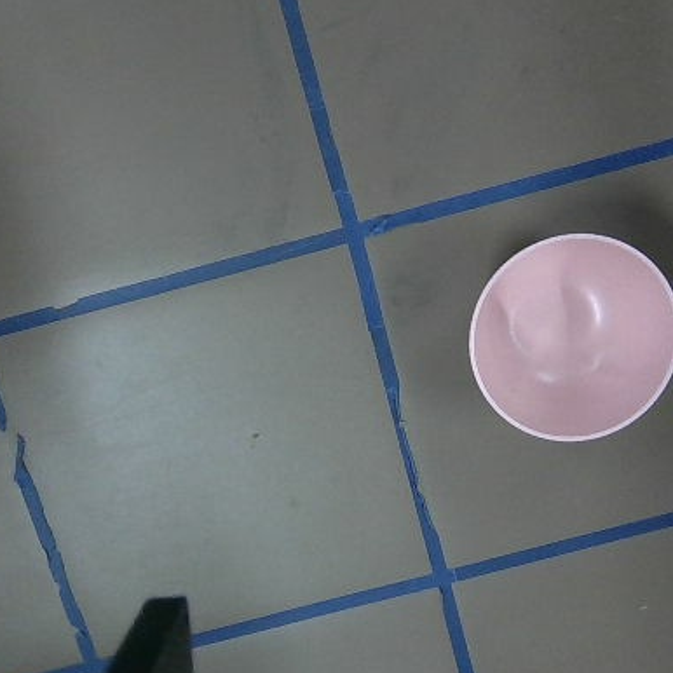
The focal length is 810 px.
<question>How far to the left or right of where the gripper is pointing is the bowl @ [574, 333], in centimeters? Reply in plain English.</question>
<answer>With respect to the gripper tips, the lateral displacement of the bowl @ [574, 333] is 11.2 cm right.</answer>
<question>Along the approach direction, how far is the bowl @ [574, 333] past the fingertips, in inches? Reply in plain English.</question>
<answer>The along-axis distance from the fingertips to the bowl @ [574, 333] works out to 13.9 in.</answer>
